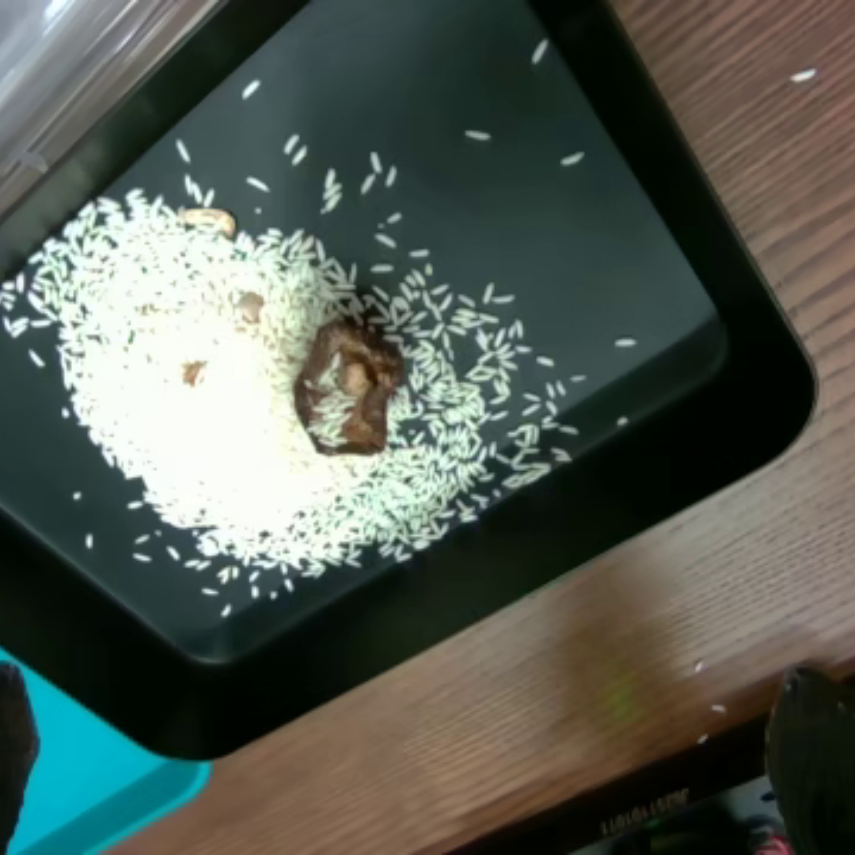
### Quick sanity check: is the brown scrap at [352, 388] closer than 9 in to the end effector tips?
yes

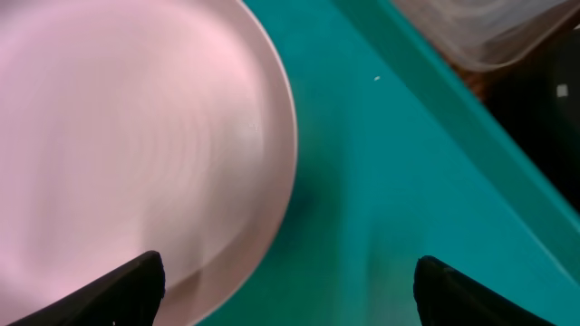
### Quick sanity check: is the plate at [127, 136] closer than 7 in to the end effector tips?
yes

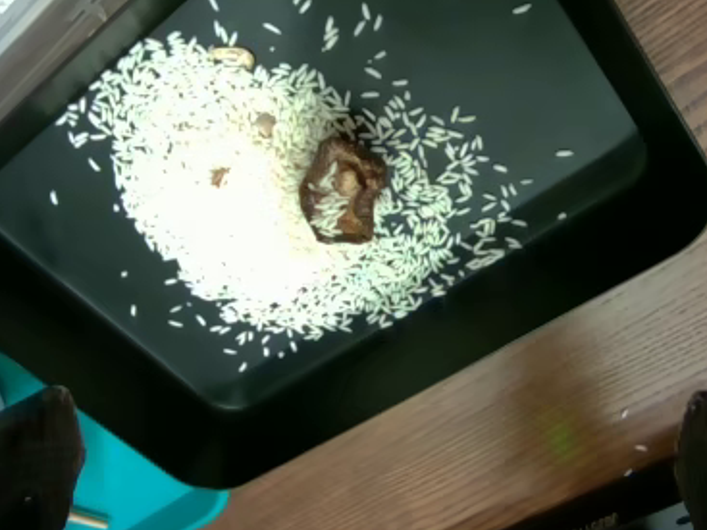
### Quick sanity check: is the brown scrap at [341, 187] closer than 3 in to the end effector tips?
no

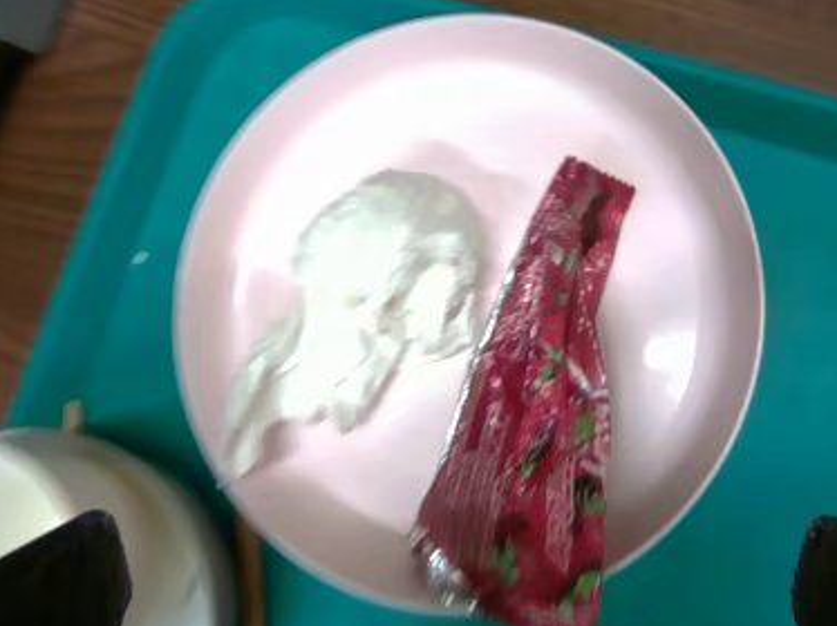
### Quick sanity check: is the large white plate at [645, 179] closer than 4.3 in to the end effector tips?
no

